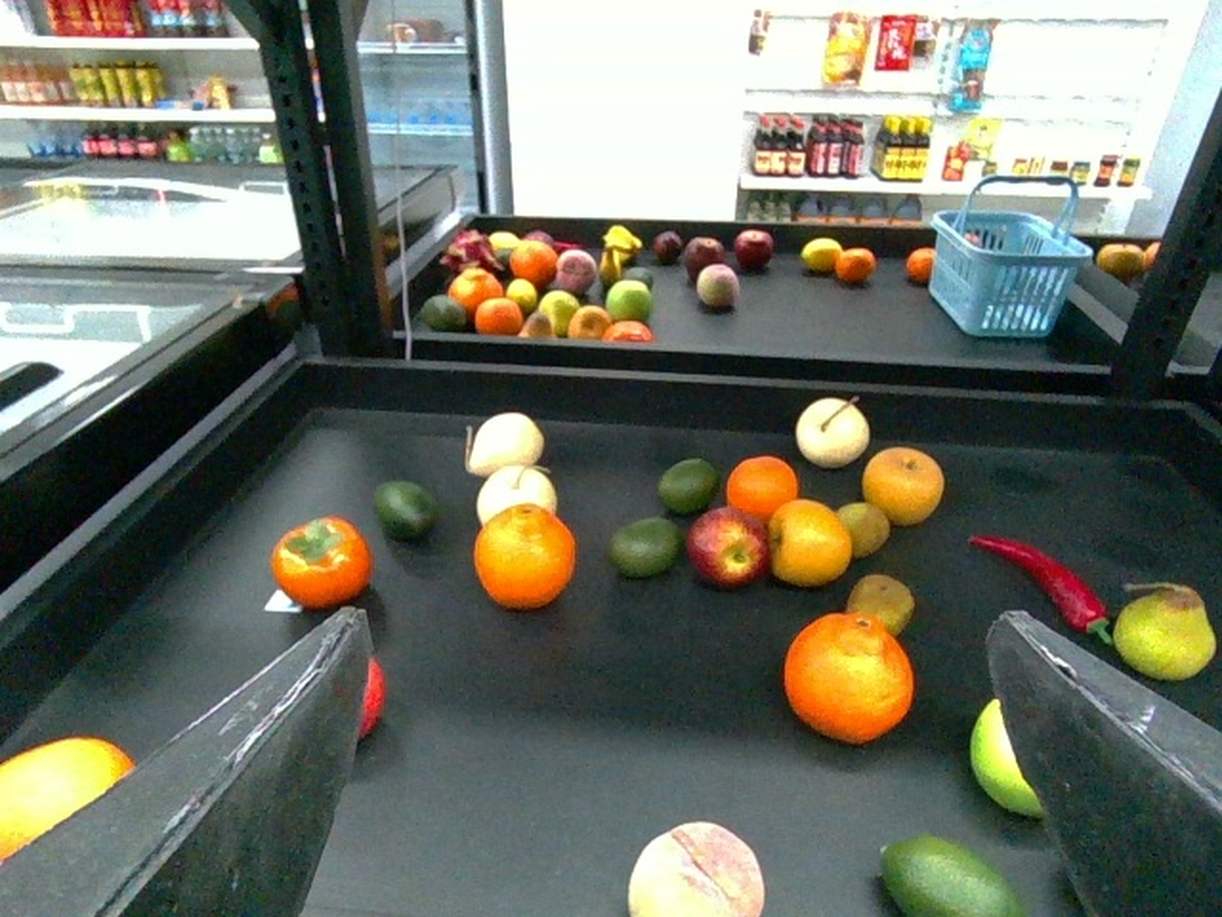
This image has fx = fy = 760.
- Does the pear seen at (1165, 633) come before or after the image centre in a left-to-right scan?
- After
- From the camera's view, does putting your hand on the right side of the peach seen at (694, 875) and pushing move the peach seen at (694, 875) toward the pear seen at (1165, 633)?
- No
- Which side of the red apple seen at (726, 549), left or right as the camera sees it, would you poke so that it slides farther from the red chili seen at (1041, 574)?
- Right
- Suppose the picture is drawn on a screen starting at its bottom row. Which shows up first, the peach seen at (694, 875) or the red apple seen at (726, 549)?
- The peach
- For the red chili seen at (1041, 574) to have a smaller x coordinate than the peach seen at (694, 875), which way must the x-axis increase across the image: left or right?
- Left
